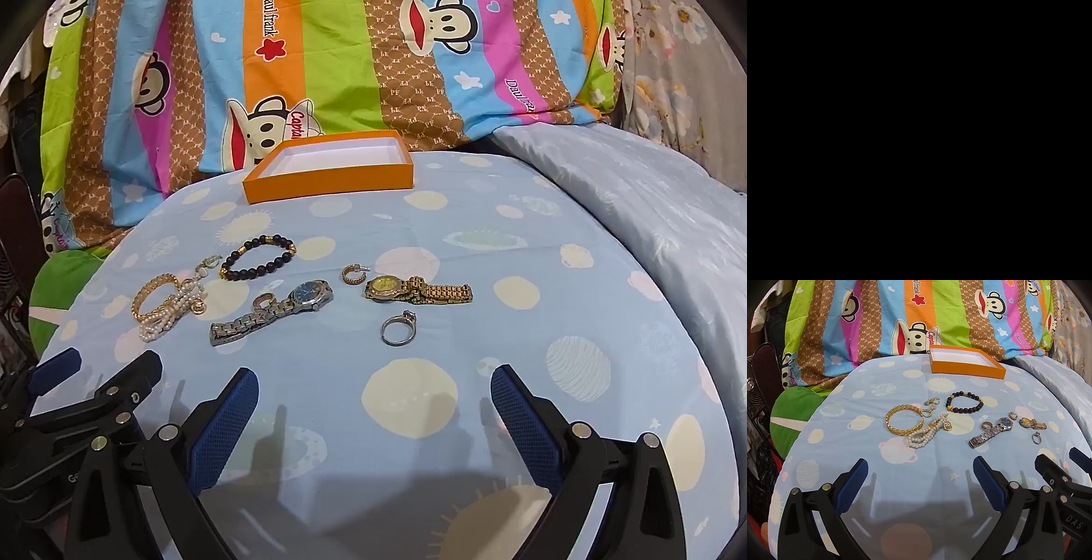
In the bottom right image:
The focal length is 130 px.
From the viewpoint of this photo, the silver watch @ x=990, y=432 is 0.168 m away.
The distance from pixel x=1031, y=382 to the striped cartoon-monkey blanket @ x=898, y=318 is 0.539 m.
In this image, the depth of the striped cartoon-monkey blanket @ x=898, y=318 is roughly 0.413 m.
